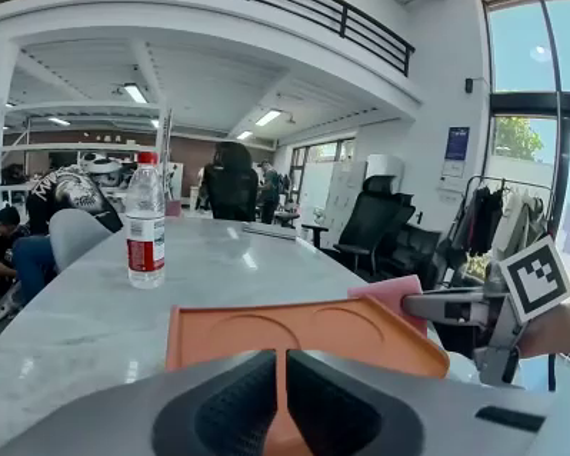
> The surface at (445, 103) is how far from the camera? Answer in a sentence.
Measured from the camera, the surface at (445, 103) is 2.43 metres away.
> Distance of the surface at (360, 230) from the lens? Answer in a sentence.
From the lens, the surface at (360, 230) is about 1.59 metres away.
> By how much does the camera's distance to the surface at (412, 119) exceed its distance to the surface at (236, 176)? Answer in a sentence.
From the camera, the surface at (412, 119) is more distant than the surface at (236, 176) by 1.63 metres.
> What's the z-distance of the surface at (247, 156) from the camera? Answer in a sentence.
From where the picture was taken, the surface at (247, 156) is about 1.27 metres away.
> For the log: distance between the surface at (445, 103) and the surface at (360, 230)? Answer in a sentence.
The segment joining the surface at (445, 103) and the surface at (360, 230) has a length of 2.56 metres.
